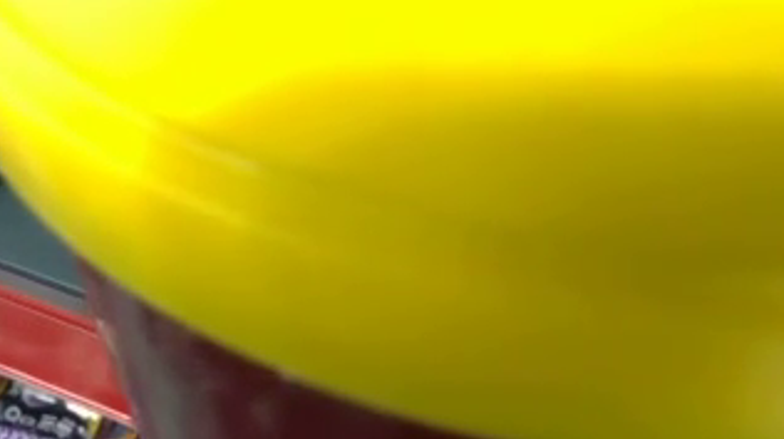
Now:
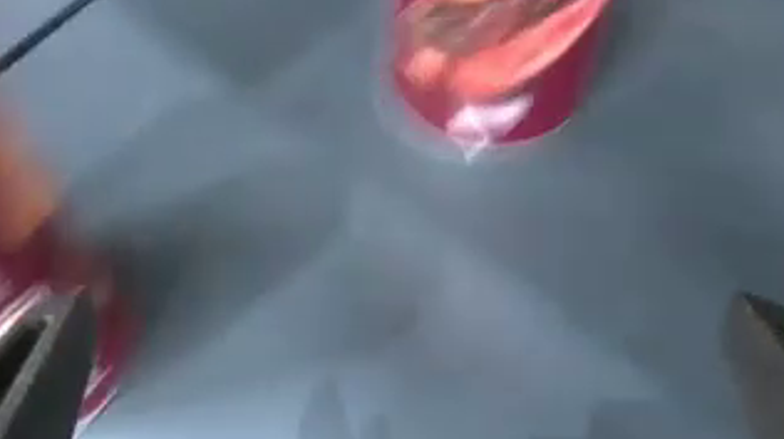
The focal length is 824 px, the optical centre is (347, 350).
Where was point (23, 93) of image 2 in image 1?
out of view
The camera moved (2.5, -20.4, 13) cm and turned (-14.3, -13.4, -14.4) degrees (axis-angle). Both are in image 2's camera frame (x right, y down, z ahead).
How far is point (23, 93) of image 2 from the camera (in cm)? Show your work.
Match in image 1: out of view, so can't triangulate
Depth by eye ≈ 28.1 cm
